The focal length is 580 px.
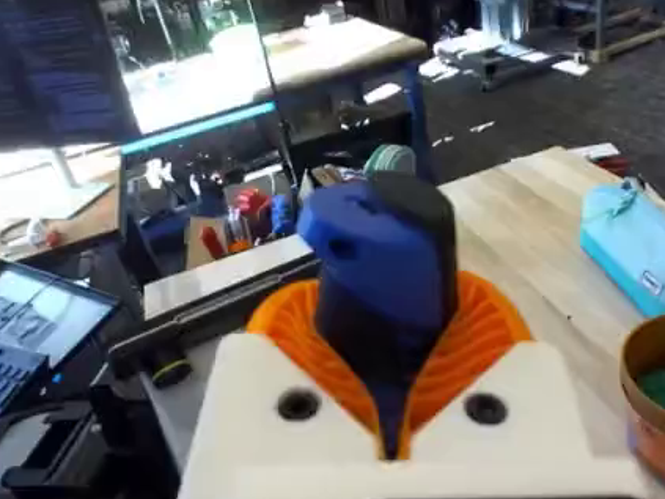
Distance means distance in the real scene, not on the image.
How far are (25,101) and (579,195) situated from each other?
128.8cm

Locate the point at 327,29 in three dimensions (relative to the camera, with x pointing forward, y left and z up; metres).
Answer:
(2.639, 0.019, 1.013)

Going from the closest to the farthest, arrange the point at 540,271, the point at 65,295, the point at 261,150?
the point at 540,271, the point at 65,295, the point at 261,150

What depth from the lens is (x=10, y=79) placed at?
1.414 meters

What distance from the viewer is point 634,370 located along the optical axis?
1.626ft

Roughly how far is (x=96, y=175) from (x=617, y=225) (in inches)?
57.55

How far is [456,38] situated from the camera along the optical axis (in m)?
4.041

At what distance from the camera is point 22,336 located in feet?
2.876

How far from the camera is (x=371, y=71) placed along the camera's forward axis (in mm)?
2180

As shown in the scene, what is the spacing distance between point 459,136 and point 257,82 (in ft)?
3.815

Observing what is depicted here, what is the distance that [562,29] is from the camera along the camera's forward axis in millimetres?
3778

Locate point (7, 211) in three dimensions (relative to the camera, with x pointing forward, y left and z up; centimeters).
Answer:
(160.0, 86.6, 10.2)

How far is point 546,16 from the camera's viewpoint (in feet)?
12.431

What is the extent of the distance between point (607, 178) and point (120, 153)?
4.810 feet

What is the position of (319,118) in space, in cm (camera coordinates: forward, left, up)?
(236.0, 4.9, 53.6)

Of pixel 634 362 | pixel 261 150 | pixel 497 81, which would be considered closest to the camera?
pixel 634 362

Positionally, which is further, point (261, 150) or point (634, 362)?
point (261, 150)

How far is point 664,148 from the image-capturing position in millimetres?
2351

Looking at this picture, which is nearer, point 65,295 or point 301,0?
point 65,295

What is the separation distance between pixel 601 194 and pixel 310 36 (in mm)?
2113

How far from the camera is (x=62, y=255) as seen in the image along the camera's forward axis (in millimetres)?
1385

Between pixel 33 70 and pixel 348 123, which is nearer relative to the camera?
pixel 33 70

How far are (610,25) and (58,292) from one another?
3838 millimetres
